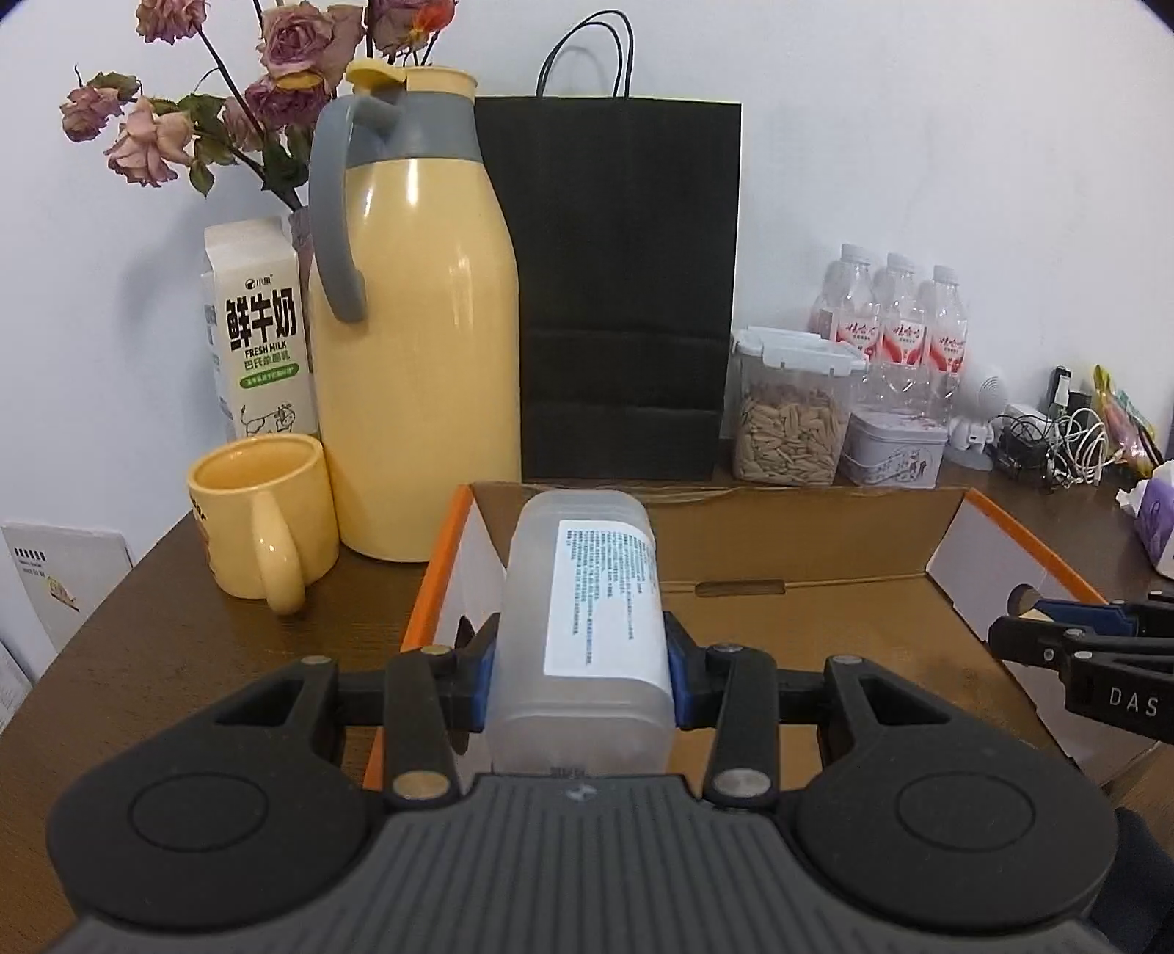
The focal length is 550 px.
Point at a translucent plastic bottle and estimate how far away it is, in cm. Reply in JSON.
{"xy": [580, 693], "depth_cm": 9.5}
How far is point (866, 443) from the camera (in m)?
0.465
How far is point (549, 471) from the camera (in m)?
0.481
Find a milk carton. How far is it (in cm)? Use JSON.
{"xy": [254, 312], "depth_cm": 34.7}
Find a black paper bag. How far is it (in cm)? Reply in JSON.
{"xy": [617, 197], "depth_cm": 38.9}
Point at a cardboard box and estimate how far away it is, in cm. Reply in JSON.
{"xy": [894, 577], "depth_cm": 33.1}
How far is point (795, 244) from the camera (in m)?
0.504
